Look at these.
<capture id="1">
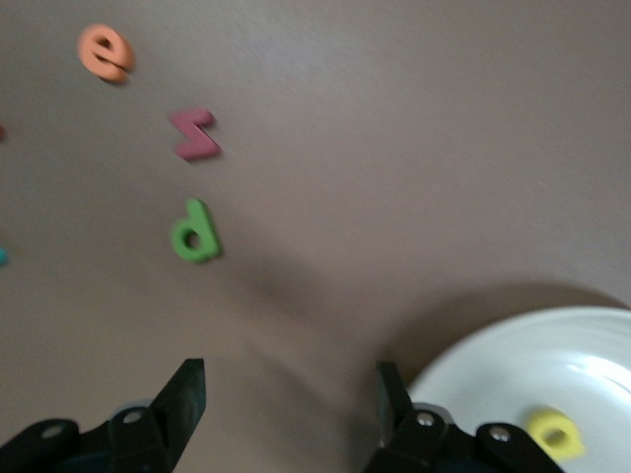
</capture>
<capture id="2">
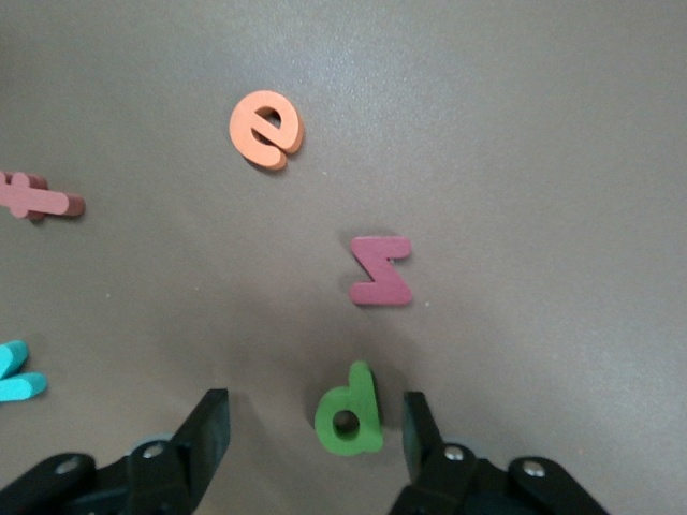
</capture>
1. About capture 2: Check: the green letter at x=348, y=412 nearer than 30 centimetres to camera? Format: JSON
{"value": true}
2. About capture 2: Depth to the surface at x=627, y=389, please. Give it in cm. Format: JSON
{"value_cm": 15}
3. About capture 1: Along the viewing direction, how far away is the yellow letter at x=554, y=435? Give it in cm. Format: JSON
{"value_cm": 21}
